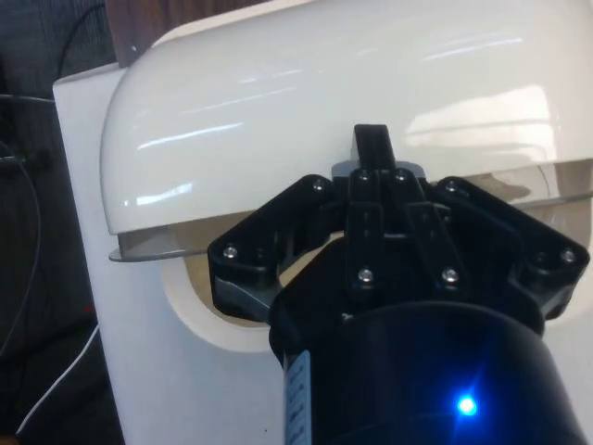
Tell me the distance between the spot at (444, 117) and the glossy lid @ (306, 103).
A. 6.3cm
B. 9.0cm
A

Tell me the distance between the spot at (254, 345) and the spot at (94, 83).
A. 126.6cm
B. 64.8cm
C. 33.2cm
C

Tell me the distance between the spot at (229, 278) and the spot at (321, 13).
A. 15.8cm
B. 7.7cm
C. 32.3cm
A

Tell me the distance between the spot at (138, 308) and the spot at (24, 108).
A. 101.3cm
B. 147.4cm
A

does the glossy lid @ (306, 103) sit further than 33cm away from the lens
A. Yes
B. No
B

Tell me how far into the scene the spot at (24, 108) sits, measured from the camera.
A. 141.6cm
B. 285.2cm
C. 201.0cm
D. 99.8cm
A

